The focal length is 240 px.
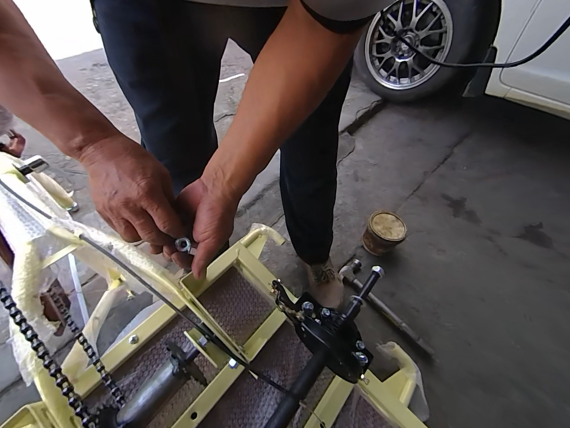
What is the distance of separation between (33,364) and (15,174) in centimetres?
32.5

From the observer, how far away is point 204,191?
0.300 meters

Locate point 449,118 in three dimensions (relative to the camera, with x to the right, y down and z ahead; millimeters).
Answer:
(852, -492, 1255)

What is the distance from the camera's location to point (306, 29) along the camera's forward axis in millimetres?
222

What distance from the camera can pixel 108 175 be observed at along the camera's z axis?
0.833 feet

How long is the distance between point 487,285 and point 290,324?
30.60 inches

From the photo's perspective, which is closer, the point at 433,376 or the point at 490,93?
the point at 433,376

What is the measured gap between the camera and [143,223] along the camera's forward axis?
267 millimetres

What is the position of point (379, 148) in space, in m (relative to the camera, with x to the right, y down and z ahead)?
(0.487, -0.334, 1.243)

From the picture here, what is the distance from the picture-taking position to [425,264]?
0.821m

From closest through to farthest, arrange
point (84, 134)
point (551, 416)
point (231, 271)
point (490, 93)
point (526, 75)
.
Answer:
point (84, 134) < point (231, 271) < point (551, 416) < point (526, 75) < point (490, 93)

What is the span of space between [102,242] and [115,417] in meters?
0.234

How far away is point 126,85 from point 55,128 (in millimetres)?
188

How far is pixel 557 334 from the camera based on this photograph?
0.762 meters

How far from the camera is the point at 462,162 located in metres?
1.179

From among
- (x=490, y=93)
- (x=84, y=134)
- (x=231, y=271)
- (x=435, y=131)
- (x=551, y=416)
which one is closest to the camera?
(x=84, y=134)

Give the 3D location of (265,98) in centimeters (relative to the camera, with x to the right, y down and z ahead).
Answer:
(-2.0, -11.9, 25.3)

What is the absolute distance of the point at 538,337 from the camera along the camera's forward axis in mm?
746

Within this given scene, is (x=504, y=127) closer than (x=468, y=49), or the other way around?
(x=468, y=49)

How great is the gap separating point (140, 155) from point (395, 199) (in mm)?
974

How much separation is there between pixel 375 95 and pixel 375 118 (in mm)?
170

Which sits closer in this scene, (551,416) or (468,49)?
(551,416)

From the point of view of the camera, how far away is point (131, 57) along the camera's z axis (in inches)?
14.06
